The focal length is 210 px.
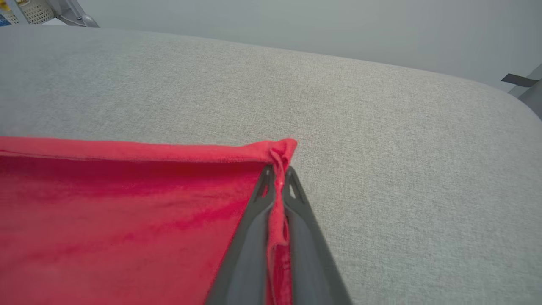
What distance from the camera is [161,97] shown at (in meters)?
0.23

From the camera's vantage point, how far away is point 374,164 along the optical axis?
0.19 meters

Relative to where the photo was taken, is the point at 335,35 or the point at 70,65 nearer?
the point at 70,65

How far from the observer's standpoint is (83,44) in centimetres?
28.8

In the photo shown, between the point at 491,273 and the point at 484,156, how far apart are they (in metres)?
0.12

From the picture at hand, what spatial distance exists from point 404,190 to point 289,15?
399mm

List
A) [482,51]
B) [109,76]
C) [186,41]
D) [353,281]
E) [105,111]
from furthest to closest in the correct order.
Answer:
[482,51] > [186,41] > [109,76] > [105,111] > [353,281]

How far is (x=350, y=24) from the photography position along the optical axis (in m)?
0.40

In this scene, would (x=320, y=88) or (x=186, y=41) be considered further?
(x=186, y=41)

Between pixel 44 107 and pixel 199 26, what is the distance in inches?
15.27

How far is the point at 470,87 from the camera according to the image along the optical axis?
0.26 metres

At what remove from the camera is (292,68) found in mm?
265

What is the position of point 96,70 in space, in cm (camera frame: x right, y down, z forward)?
(-21.4, -10.0, 25.1)

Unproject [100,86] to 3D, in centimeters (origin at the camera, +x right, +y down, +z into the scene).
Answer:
(-19.4, -7.4, 23.3)

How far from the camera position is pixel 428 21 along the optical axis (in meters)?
0.35

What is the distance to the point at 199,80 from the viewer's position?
0.800ft

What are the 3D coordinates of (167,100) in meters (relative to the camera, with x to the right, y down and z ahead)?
(-0.110, -0.054, 0.223)

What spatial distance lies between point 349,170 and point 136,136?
0.20 m

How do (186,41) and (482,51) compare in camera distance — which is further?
(482,51)

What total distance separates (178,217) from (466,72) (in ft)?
1.86

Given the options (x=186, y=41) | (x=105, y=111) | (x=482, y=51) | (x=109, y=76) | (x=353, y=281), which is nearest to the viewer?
(x=353, y=281)

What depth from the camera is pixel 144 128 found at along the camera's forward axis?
20.3cm

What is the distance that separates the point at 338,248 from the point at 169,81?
243 mm
